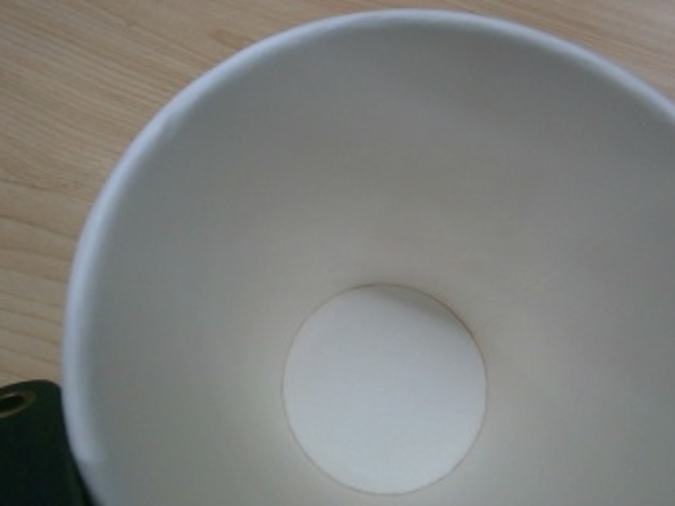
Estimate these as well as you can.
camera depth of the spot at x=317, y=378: 12.2 cm
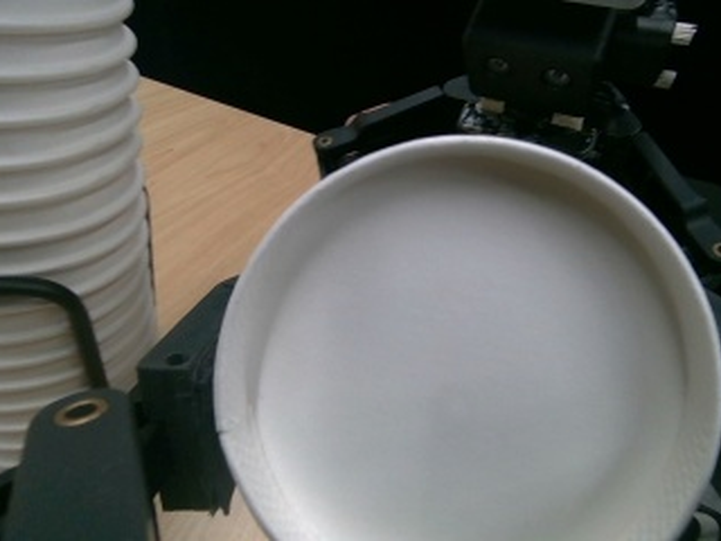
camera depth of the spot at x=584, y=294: 7.2 cm
